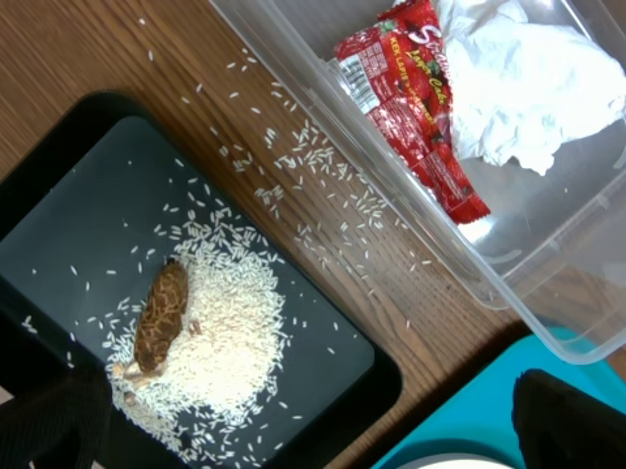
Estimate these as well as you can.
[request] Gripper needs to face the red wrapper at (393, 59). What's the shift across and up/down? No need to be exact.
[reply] 5 cm right and 6 cm up should do it.
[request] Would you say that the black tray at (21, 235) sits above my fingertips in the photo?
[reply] Yes.
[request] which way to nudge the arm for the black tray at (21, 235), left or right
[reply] The black tray at (21, 235)? left.
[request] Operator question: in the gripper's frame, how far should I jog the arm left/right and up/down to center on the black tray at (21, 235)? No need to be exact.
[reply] The alignment correction needed for the black tray at (21, 235) in the tool frame is 20 cm left and 5 cm down.
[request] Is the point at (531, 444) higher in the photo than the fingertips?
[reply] No.
